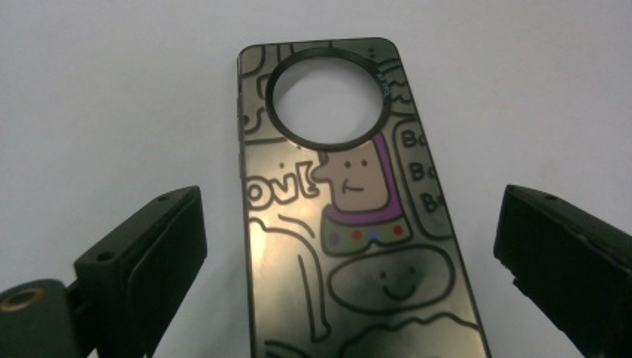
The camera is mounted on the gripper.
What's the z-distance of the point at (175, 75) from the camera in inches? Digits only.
6.4
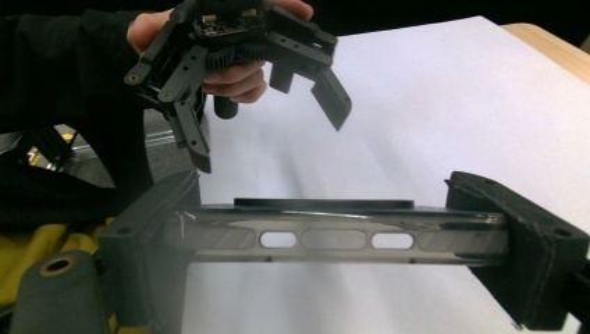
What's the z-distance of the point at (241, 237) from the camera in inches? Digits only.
2.9
